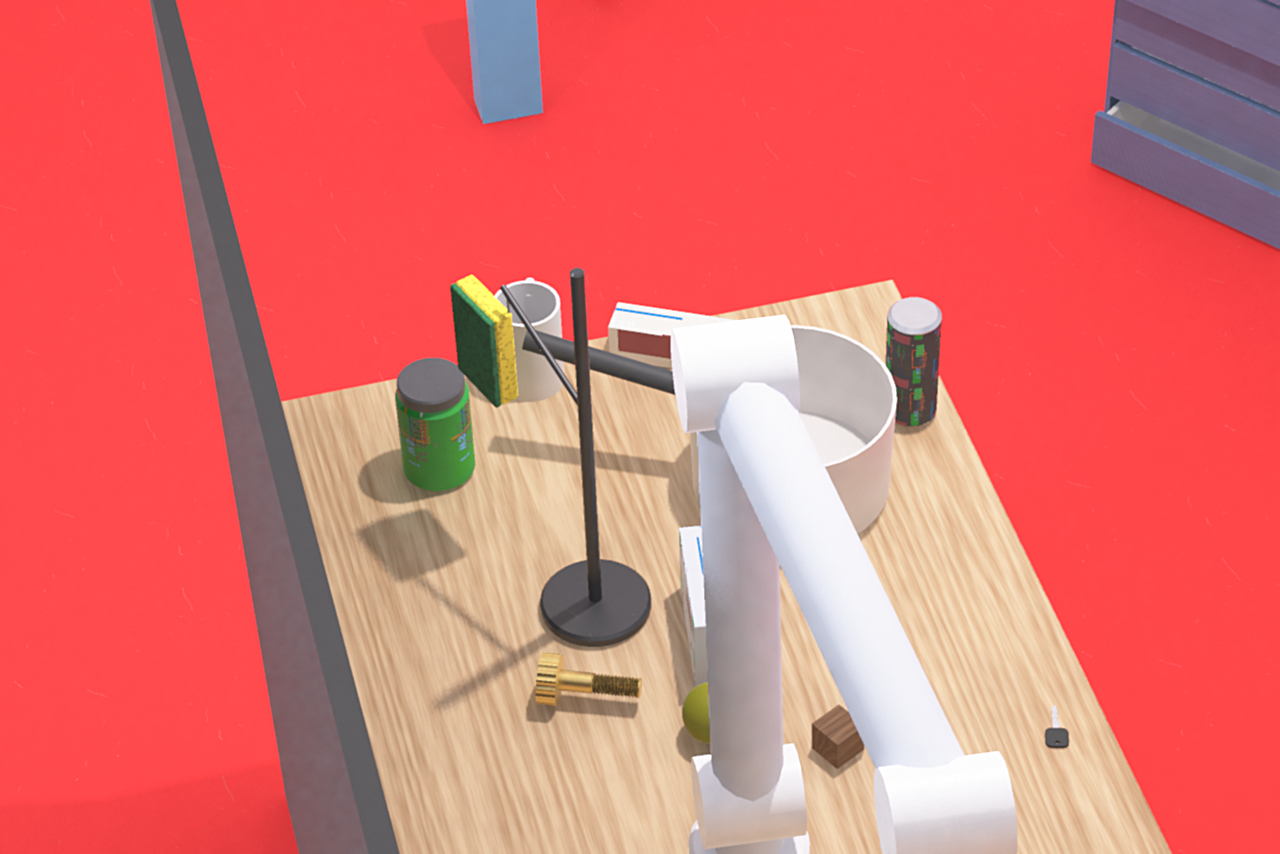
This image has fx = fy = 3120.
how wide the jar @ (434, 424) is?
0.07 metres
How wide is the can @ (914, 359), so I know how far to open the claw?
0.05 metres
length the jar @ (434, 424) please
0.13 metres
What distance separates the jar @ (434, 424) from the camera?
3.01 metres
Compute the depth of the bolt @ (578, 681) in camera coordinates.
2.85 metres
